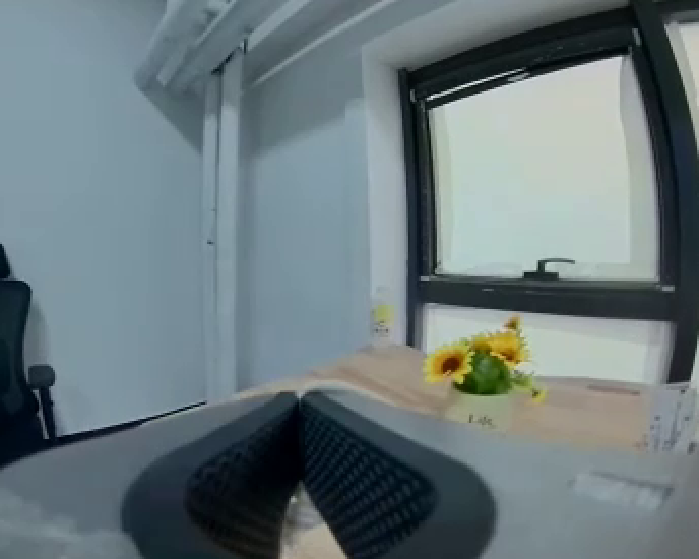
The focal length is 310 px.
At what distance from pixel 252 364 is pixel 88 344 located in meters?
0.855

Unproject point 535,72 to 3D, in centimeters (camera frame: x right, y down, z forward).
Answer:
(64.9, -65.3, 83.0)

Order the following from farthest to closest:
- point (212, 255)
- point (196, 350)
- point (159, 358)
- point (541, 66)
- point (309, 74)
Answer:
point (196, 350)
point (159, 358)
point (212, 255)
point (309, 74)
point (541, 66)

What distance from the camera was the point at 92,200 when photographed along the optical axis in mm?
1109

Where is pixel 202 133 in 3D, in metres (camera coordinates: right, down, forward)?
(-0.850, -0.858, 1.521)

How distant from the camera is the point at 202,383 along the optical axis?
1.661m

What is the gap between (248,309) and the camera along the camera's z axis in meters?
1.538

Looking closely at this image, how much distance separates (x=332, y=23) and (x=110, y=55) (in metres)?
1.202

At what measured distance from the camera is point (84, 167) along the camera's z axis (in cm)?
105.4

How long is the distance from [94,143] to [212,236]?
31.05 inches

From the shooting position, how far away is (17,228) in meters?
0.855

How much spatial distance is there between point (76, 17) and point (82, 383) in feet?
6.378

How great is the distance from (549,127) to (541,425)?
0.892m

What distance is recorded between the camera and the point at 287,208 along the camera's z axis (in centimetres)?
127.2

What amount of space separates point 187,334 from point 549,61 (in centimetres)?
202.7

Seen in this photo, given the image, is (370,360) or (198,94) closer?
(370,360)

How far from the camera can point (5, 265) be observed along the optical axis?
80.2 cm

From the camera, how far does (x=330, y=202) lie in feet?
3.629

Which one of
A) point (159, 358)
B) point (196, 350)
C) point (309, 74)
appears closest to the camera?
point (309, 74)

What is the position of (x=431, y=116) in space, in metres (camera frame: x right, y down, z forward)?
(0.348, -0.635, 1.122)

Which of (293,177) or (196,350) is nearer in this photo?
(293,177)

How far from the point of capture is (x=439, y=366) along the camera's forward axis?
1.765 ft

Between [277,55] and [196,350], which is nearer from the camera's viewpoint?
[277,55]
